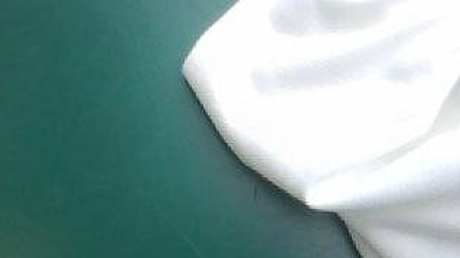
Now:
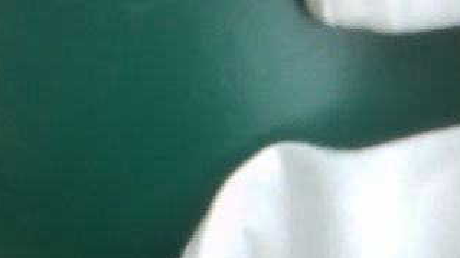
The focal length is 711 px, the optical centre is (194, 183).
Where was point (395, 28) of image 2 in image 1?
out of view
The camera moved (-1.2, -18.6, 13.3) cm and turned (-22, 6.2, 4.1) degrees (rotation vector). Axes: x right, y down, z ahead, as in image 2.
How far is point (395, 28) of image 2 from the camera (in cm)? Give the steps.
In image 1: out of view, so can't triangulate
Depth by eye ~ 10.5 cm
